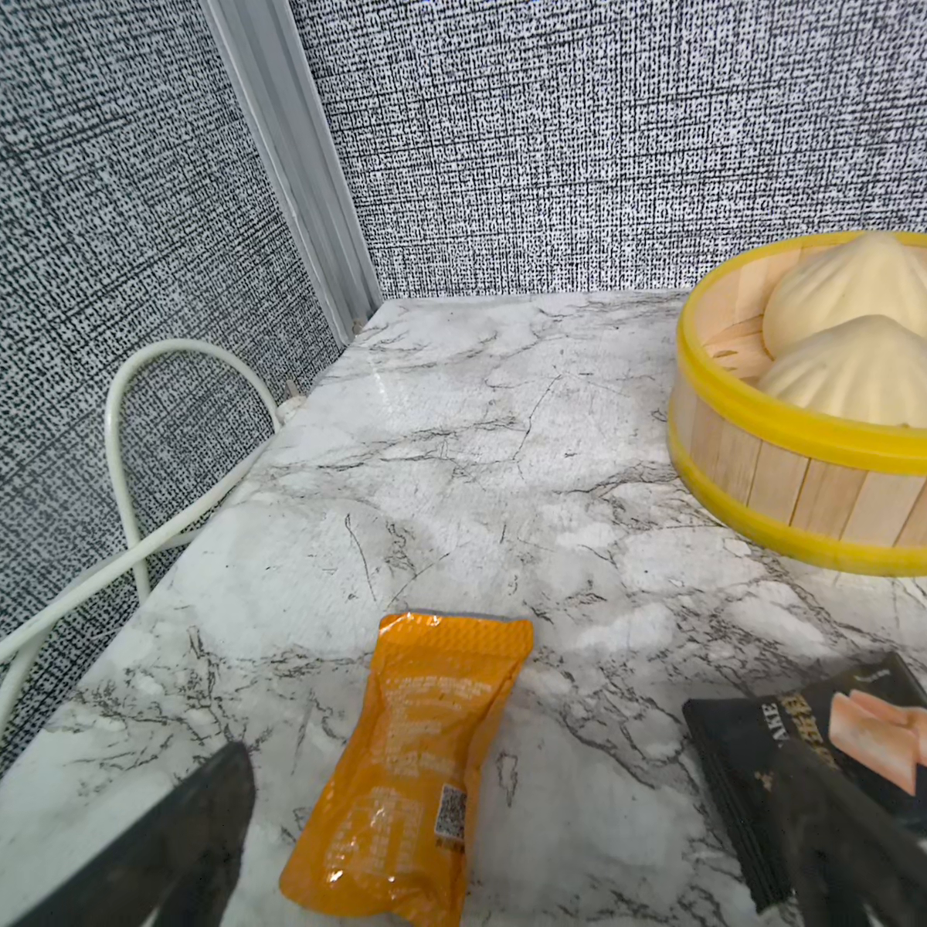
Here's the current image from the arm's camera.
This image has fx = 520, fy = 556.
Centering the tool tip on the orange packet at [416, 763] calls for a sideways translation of 2.6 centimetres to the left.
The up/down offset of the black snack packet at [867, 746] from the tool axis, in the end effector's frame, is 4.5 centimetres down.
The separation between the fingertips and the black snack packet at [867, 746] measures 12.1 centimetres.
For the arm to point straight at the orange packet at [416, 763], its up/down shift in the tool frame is 6.8 centimetres down.
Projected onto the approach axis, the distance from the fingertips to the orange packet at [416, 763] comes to 4.8 centimetres.
